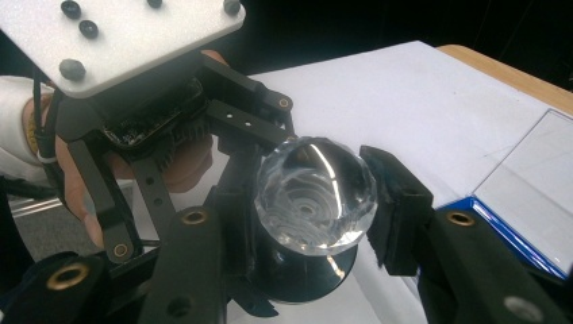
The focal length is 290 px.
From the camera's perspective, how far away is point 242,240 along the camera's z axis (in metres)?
0.078

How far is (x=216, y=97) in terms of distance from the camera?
0.514ft

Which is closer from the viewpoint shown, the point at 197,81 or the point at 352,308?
the point at 197,81

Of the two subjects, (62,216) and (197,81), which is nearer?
(197,81)

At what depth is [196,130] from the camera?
0.145 meters

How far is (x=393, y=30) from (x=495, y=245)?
1419 millimetres

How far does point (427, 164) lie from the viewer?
296mm

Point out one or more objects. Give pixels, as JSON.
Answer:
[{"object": "clear faceted knob", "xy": [314, 196]}]

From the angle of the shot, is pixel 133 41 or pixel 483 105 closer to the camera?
pixel 133 41

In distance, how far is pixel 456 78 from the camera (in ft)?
1.395

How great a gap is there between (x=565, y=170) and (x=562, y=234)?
8.8 centimetres

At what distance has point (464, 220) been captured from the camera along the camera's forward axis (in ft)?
0.231

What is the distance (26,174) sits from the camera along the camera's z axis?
0.231 metres

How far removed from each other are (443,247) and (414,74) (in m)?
0.429

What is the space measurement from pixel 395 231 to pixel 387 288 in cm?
15.2

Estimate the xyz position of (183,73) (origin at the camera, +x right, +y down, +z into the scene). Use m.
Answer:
(-0.047, -0.040, 0.134)

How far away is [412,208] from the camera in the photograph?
2.95 inches

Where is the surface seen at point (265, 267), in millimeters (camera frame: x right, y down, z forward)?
(-7, 36, 98)
